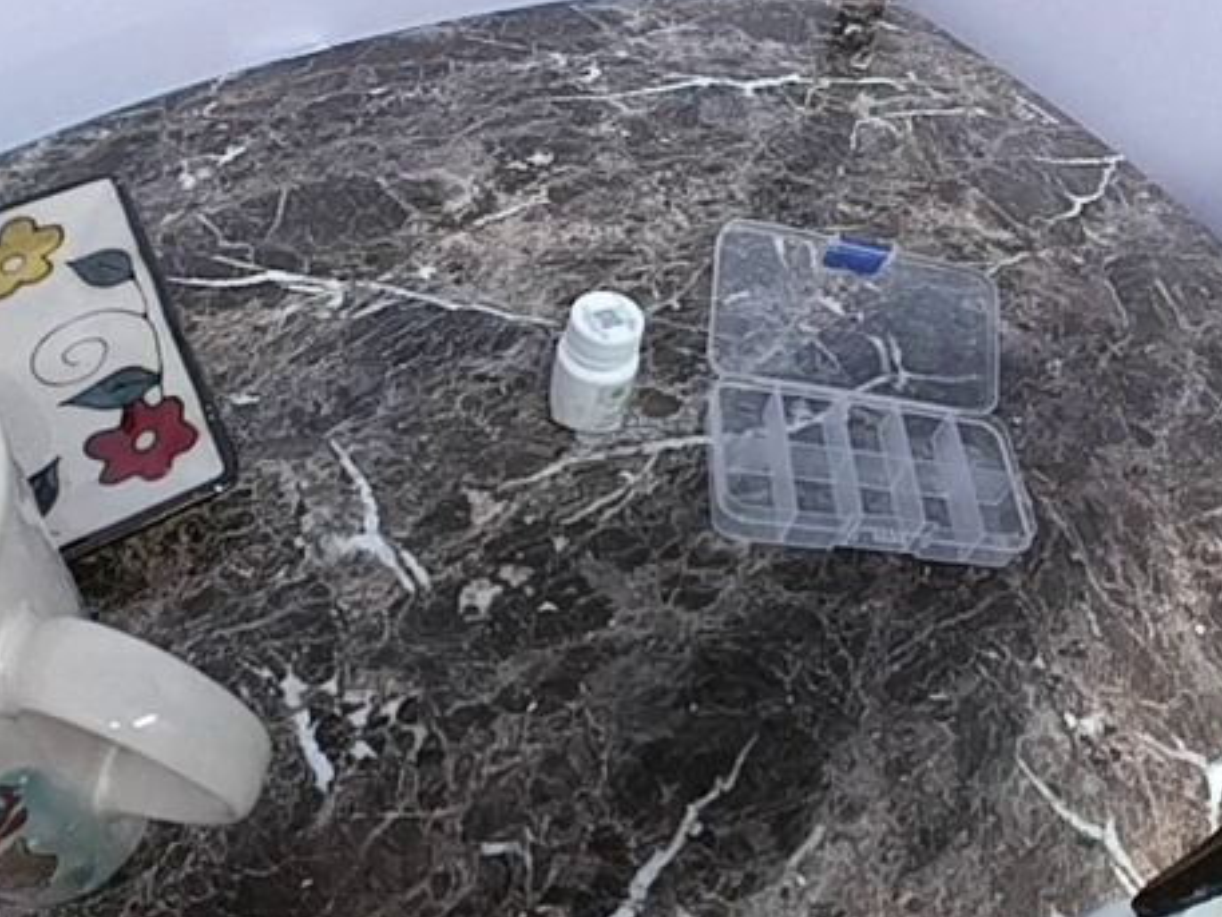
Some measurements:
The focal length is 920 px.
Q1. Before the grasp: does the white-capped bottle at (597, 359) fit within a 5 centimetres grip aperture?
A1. Yes.

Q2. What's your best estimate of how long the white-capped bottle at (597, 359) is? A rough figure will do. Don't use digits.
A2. Five centimetres.

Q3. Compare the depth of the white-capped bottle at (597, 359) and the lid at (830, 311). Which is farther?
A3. The lid.

